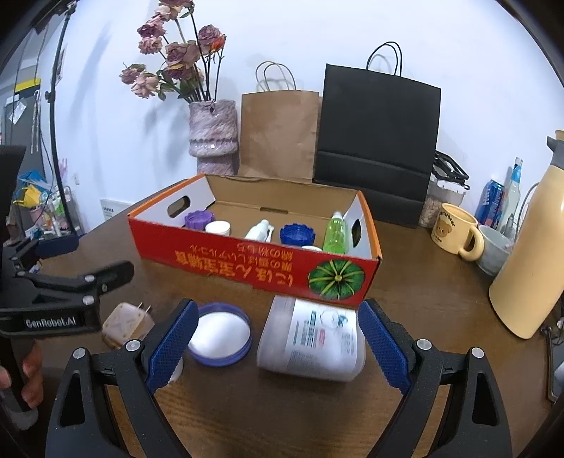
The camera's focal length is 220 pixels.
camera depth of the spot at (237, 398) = 139mm
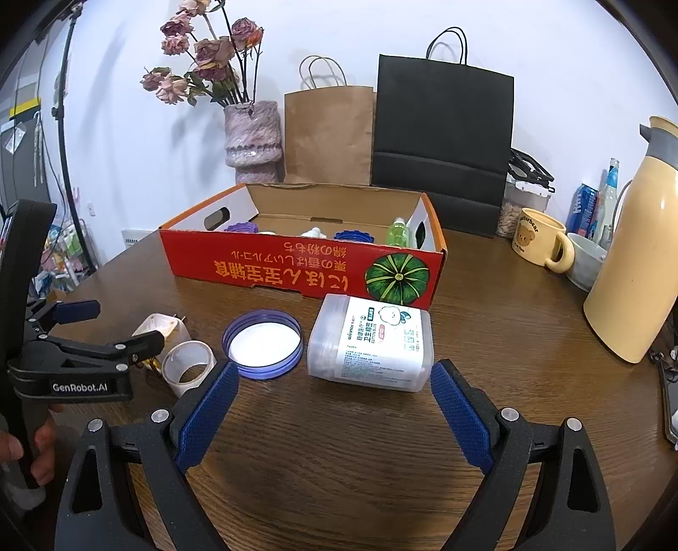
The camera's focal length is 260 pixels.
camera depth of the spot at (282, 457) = 136mm
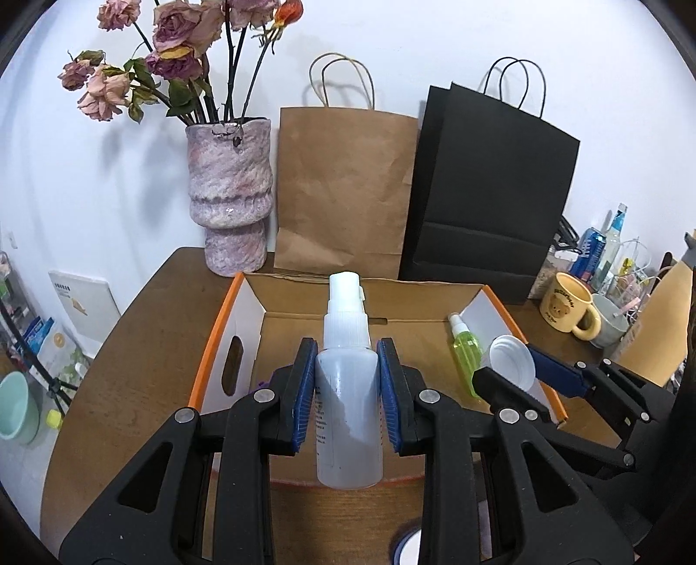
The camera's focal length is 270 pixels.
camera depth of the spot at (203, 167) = 289mm
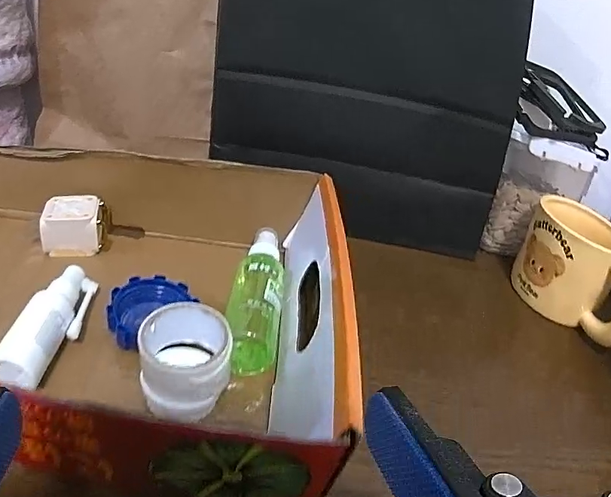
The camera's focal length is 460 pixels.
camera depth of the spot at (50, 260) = 301mm
